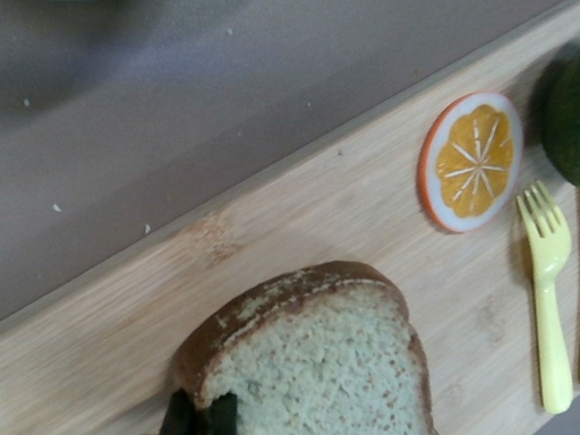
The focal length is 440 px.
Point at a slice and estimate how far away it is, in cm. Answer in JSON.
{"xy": [470, 162], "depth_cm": 18.1}
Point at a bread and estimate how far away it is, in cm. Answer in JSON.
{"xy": [316, 349], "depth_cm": 15.7}
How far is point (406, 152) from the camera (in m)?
0.172
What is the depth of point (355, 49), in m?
0.167
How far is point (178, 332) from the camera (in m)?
0.156
